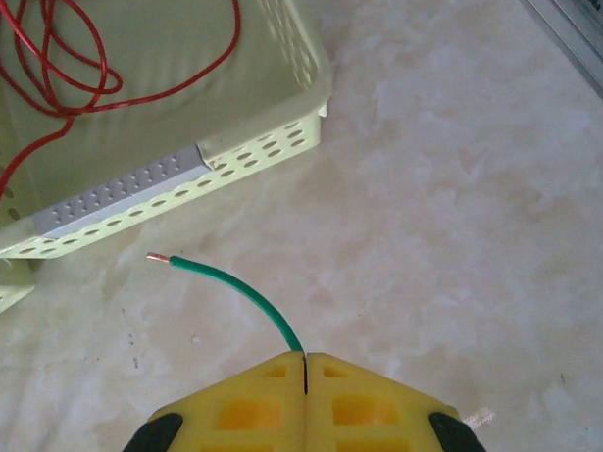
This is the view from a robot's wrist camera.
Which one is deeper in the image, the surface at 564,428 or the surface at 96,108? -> the surface at 96,108
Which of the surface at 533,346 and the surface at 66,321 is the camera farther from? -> the surface at 66,321
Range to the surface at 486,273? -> 22.0 cm
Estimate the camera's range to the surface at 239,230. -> 23.9 cm
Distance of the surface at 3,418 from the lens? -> 23.9 cm
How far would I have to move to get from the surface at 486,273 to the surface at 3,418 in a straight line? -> 30.8 cm
